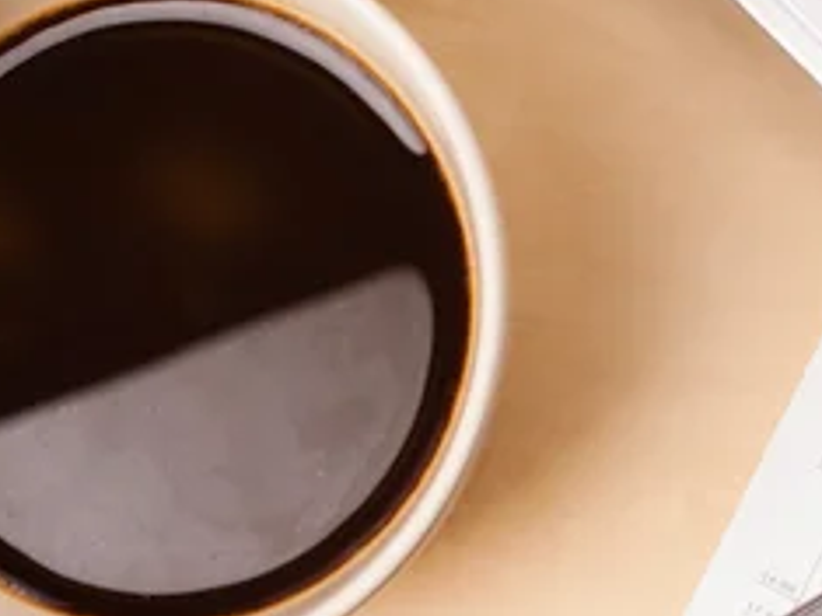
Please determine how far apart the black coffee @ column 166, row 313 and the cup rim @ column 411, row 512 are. 5.7 cm
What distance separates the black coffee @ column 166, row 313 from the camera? 47.6 cm
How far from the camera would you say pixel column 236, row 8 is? 46.5 cm
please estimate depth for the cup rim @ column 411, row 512 44.7 cm
